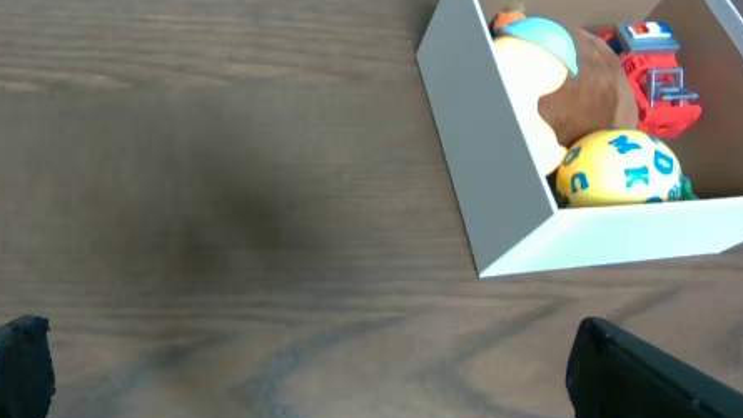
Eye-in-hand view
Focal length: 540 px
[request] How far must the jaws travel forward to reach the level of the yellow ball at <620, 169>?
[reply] 20.6 cm forward.
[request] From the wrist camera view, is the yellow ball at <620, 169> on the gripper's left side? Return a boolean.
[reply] false
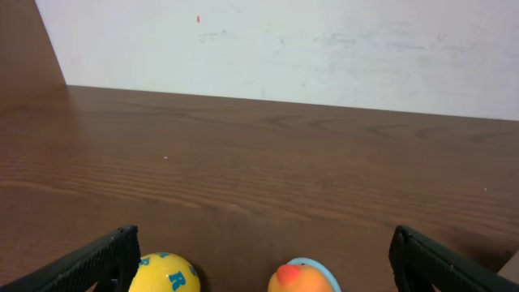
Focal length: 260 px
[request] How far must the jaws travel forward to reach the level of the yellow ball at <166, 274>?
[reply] 5.7 cm forward.
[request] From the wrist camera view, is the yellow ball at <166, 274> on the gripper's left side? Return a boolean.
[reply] true
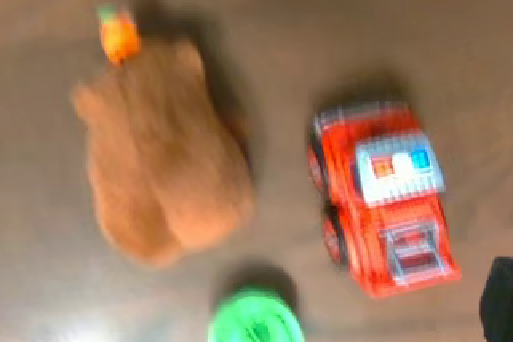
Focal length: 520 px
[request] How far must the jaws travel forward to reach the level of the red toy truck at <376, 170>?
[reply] 14.3 cm forward.
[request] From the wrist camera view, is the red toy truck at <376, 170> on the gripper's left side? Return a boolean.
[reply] false
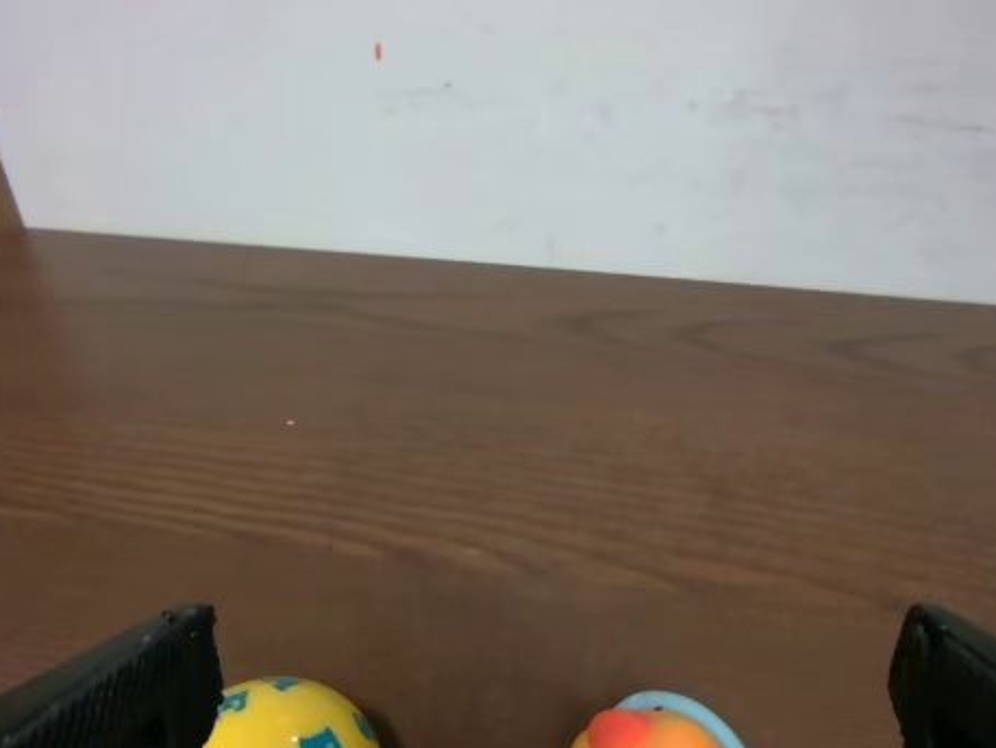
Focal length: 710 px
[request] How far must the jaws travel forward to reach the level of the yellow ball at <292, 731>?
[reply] 5.8 cm forward.
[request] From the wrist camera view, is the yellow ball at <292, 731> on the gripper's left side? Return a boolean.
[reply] true
